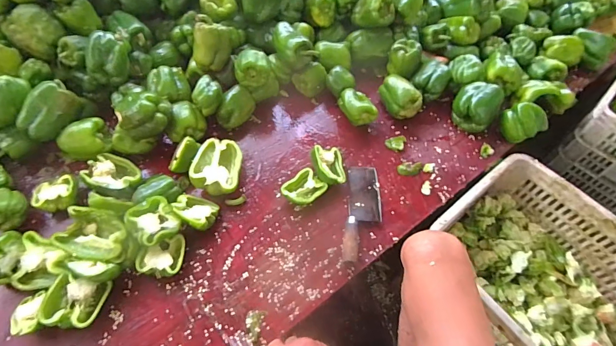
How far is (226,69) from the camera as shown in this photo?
0.834 meters

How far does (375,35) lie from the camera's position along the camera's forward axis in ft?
2.914

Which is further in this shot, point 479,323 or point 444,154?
point 444,154

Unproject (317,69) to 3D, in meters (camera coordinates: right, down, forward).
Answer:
(0.023, -0.244, 0.839)

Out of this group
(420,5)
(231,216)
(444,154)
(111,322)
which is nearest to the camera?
(111,322)

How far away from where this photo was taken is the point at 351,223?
2.248 ft

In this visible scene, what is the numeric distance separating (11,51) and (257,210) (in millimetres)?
637

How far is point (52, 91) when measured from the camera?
2.317 ft

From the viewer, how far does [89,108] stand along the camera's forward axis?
796 millimetres

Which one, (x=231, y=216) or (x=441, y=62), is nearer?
(x=231, y=216)

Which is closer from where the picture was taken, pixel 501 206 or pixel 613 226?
pixel 613 226

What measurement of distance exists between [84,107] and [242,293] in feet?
1.786

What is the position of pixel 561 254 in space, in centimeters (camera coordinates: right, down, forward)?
(57.7, 18.6, 80.7)

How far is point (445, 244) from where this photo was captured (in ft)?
1.745

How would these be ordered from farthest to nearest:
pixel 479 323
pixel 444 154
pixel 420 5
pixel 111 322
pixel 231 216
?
1. pixel 420 5
2. pixel 444 154
3. pixel 231 216
4. pixel 111 322
5. pixel 479 323

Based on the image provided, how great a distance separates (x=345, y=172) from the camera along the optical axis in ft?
2.502

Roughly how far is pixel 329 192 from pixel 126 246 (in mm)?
391

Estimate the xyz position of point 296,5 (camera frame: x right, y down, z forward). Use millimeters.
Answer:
(-30, -416, 881)

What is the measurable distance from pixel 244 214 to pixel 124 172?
0.265 m

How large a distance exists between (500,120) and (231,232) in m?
0.675

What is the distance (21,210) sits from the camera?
67.2cm

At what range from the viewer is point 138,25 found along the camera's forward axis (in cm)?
80.5

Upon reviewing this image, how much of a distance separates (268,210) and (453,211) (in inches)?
14.45
